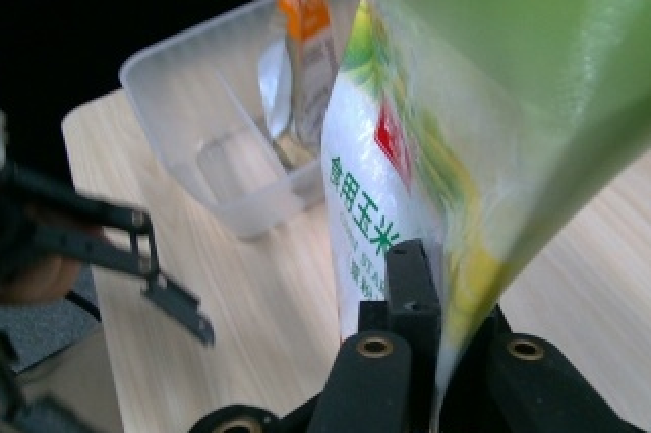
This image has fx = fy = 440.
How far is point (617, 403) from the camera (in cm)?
24.7
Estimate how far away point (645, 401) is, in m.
0.246
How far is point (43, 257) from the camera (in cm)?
19.7
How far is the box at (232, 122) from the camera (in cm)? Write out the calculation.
Actual span ≈ 16.5 cm
Opposite edges: (192, 29), (277, 223)
Span in the image = √((277 − 192)² + (223 − 29)²) = 212 px
Depth = focal length × actual span ÷ span in the image = 440 × 16.5 ÷ 212 = 34.2 cm
